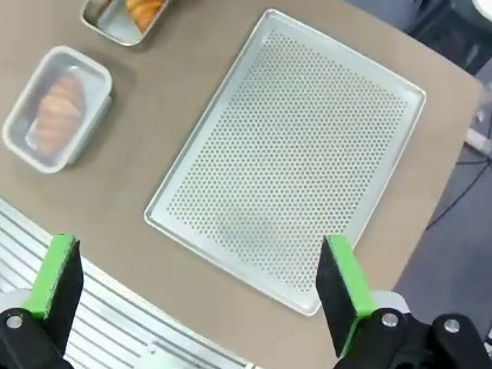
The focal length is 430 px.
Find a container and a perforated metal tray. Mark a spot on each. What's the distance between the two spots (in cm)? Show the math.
Container: pixel (63, 60), depth ~ 68.9 cm
Perforated metal tray: pixel (290, 154), depth ~ 65.5 cm
Gap across the image ~ 40.2 cm
Depth gap = 68.9 - 65.5 = 3.4 cm
Total distance = sqrt(gap across the image**2 + depth gap**2) = sqrt(40.2**2 + 3.4**2) = 40.3 cm
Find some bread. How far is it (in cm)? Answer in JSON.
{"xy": [147, 0], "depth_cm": 69.1}
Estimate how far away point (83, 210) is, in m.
0.674
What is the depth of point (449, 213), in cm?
141.0
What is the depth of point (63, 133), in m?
0.677
